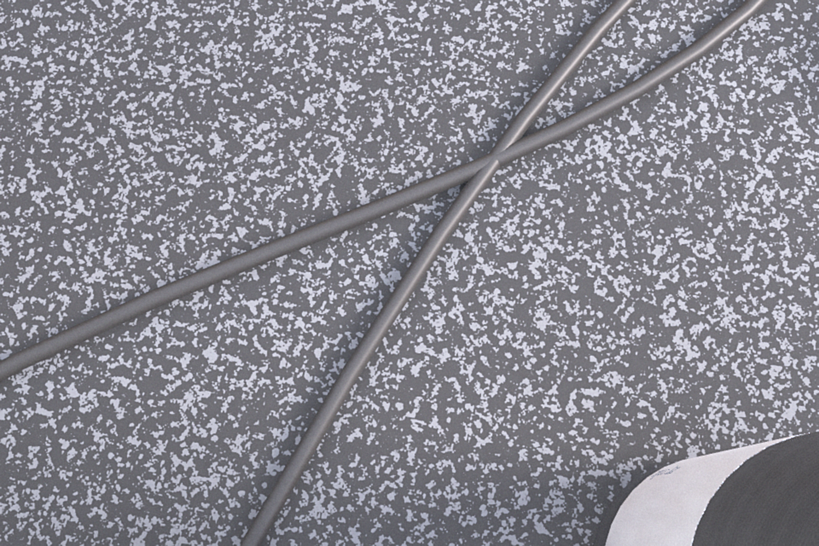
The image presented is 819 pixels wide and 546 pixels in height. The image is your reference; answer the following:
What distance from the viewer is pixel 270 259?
0.24 m

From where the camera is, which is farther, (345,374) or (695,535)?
(345,374)

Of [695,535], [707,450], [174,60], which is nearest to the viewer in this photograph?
[695,535]

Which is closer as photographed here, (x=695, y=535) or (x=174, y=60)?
(x=695, y=535)

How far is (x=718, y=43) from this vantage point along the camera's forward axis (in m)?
0.25

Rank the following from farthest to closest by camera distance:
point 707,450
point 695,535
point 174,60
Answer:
point 174,60
point 707,450
point 695,535

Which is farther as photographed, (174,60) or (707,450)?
(174,60)

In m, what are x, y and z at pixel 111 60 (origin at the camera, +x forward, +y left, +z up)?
(0.254, 0.079, 0.056)

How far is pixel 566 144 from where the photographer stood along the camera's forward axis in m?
0.25

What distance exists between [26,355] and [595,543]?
0.14 metres

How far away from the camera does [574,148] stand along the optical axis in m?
0.25

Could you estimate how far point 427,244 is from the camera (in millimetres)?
236

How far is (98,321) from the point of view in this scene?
231 millimetres

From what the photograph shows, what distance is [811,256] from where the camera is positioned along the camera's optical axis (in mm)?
240

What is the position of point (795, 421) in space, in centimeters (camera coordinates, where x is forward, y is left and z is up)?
(23.0, -9.3, -3.6)

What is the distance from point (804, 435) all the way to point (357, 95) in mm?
148

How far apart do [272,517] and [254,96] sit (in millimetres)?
107

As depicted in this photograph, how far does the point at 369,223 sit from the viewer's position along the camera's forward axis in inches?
9.54

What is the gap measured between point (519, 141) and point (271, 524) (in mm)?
112

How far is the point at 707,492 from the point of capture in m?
0.15

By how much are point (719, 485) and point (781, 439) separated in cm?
1.3

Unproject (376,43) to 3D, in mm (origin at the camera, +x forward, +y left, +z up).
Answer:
(255, 9, 61)

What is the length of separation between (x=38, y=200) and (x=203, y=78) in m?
0.05
